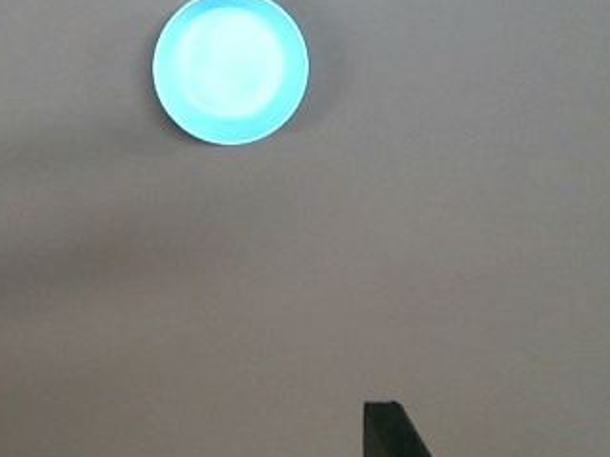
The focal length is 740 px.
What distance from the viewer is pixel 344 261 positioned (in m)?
0.662

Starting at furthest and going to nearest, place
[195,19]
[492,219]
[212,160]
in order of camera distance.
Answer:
[492,219], [212,160], [195,19]

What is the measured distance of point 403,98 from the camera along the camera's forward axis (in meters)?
0.627

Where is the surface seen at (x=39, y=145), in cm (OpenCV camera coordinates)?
(-22.4, -6.9, 59.6)

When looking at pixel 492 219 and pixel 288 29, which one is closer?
pixel 288 29

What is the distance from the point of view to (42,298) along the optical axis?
24.98 inches

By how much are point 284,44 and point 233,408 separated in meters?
0.331

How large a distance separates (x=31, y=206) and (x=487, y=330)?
0.416m

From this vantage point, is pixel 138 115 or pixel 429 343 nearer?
pixel 138 115

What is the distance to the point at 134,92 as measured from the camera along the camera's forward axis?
59.4cm

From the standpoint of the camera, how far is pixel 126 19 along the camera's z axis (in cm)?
57.5

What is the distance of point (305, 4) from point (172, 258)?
243 mm

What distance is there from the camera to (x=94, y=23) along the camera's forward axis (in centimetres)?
57.3

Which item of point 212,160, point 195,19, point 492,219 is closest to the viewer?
point 195,19

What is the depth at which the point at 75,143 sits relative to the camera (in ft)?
1.969

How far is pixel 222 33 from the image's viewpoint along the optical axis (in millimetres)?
585

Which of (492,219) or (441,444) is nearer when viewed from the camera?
(492,219)

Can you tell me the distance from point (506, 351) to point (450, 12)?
1.004 ft

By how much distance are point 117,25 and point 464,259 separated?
1.180 ft

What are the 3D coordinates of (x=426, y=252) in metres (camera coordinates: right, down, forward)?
(0.103, 0.019, 0.669)

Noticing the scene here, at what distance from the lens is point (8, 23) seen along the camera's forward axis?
56.2 centimetres

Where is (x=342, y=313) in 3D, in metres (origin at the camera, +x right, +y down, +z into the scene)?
(0.031, 0.073, 0.676)

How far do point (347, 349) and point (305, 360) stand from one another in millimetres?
39
